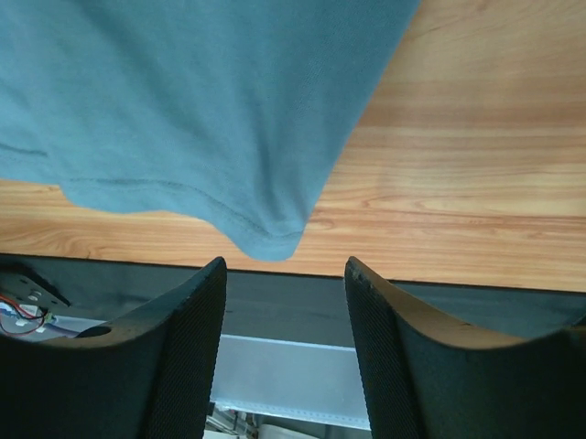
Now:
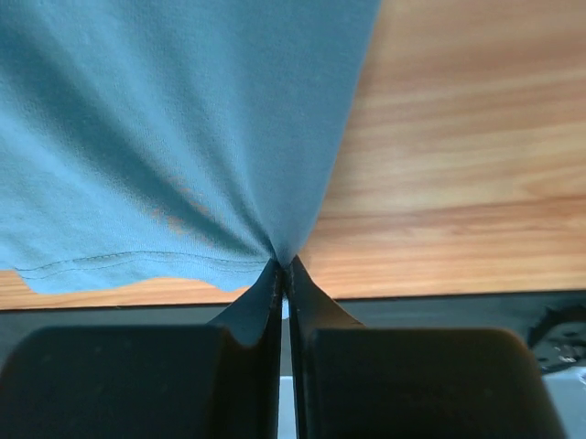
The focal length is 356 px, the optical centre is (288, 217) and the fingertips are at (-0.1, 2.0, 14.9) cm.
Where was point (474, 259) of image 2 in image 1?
[539, 259]
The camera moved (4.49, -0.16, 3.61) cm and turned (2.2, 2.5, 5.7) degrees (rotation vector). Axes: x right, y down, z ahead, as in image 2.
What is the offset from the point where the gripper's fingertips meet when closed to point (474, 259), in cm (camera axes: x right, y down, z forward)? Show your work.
Same point in image 1: (539, 259)
Lens distortion: small
Without the rotation = (539, 259) rotated by (-2.2, -2.5, -5.7) degrees = (521, 248)
Shift in x = 521 - 474 = 47 px
Pixels from centre = 521 - 288 = 233 px
Depth = (focal length × move right - pixels from centre × move ahead) / shift = (356 × 4.49 - 233 × 3.61) / 47 = (1598.44 - 841.13) / 47 = 757.31 / 47 = 16.1 cm
Right of the camera = (x - centre x) × depth / focal length = (474 - 288) × 16.1 / 356 = 8.4 cm
Down from the camera = (y - centre y) × depth / focal length = (259 - 217) × 16.1 / 356 = 1.9 cm
Offset = (right, down, depth) - fingertips = (8.4, 1.9, 16.1) - (-0.1, 2.0, 14.9) = (8.5, -0.1, 1.2) cm
Would closing now pinch that exact spot? no
